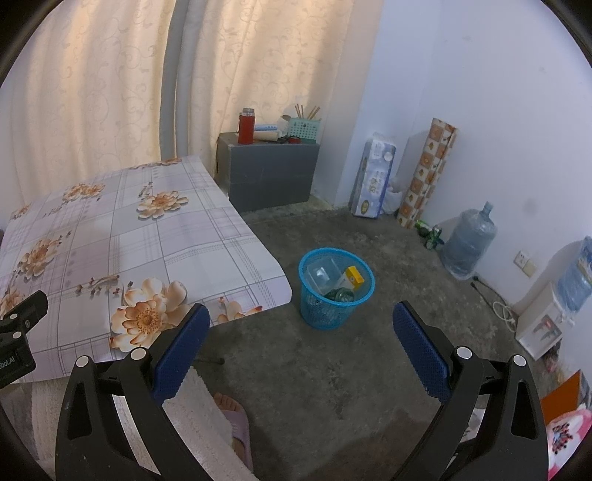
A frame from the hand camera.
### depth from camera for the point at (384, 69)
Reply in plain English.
The point at (384, 69) appears at a camera distance of 39.0 inches.

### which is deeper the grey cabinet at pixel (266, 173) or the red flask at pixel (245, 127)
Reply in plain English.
For the grey cabinet at pixel (266, 173) versus the red flask at pixel (245, 127), the deeper object is the grey cabinet.

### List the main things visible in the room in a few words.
Table with floral cloth, curtains, flask, bin, water bottles, patterned roll

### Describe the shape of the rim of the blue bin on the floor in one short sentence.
The rim of the bin is round.

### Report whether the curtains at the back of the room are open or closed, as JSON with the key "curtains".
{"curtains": "closed"}

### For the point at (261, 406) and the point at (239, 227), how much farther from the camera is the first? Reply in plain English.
In this image, the point at (261, 406) is behind the point at (239, 227) by roughly 5.8 inches.

